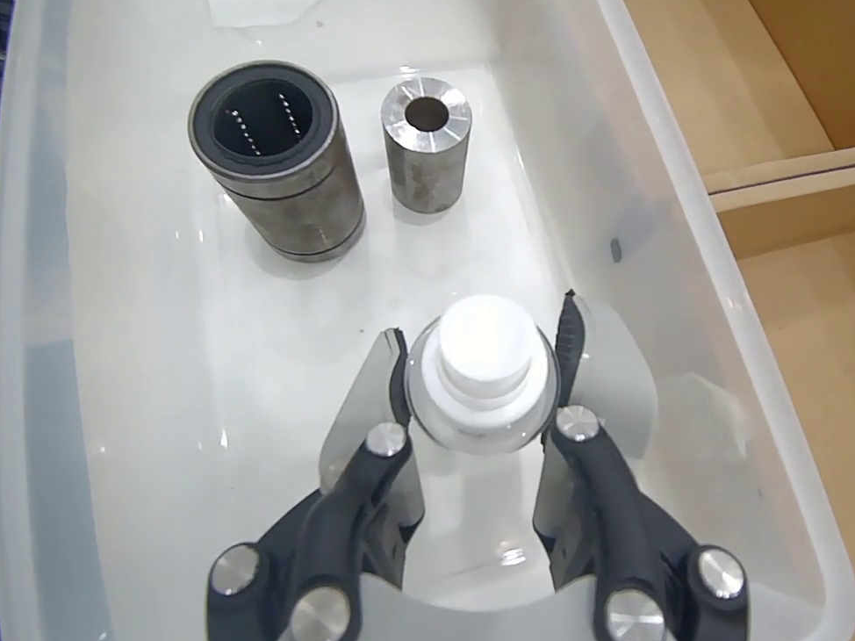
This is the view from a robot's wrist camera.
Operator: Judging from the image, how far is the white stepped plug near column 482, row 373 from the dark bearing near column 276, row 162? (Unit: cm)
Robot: Approximately 11.1 cm
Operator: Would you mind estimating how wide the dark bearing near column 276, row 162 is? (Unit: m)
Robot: Approximately 0.049 m
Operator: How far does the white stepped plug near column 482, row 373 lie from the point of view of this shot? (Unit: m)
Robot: Approximately 0.090 m
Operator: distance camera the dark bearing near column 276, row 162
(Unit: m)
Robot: Approximately 0.143 m
